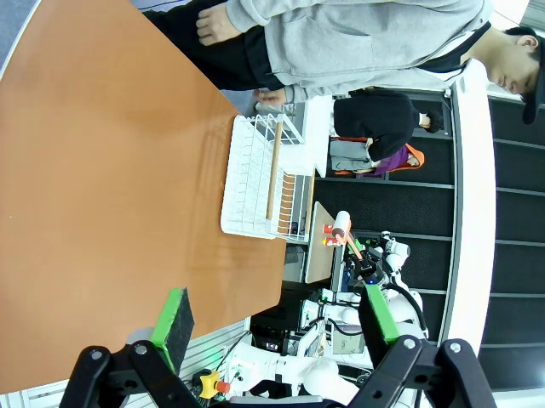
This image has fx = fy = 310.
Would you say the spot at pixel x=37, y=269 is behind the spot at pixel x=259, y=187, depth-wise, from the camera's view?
No
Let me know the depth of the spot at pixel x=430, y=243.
4.00 m
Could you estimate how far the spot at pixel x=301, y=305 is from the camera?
2.02 m
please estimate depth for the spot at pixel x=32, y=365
0.27 m
